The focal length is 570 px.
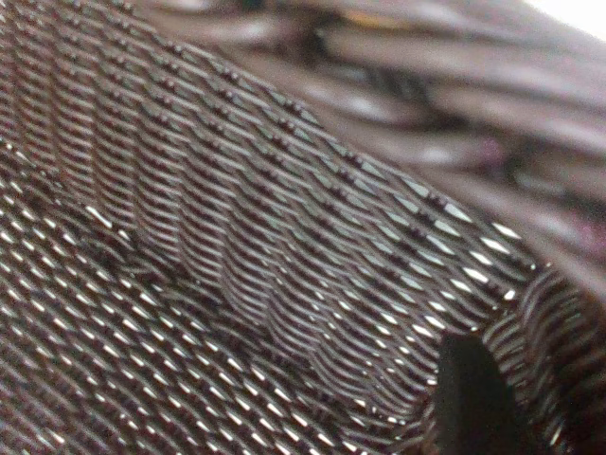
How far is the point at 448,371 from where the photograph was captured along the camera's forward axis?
115 millimetres

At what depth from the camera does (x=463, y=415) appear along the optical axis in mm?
94

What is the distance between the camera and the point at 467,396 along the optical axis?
99mm

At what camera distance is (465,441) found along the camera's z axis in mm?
86
